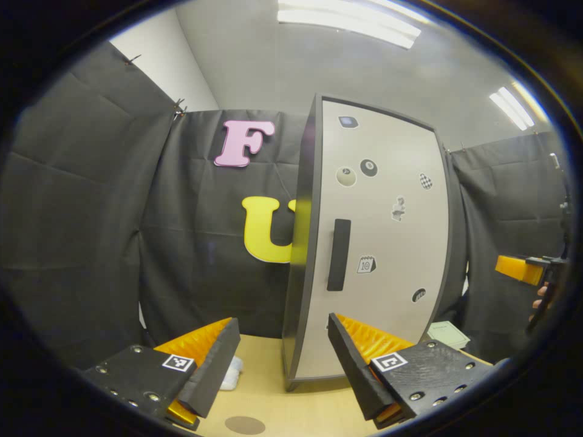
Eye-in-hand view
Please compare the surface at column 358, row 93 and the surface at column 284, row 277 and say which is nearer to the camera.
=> The surface at column 284, row 277
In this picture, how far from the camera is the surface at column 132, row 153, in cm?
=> About 75.3 centimeters
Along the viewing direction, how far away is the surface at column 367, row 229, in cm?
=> About 39.9 centimeters
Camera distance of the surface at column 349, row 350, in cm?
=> About 8.8 centimeters
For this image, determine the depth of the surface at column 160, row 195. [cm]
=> About 93.7 centimeters
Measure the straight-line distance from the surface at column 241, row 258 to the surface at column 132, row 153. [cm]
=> About 92.1 centimeters
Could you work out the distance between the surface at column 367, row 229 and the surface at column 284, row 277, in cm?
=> About 64.1 centimeters
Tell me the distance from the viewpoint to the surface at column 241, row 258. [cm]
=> About 93.0 centimeters
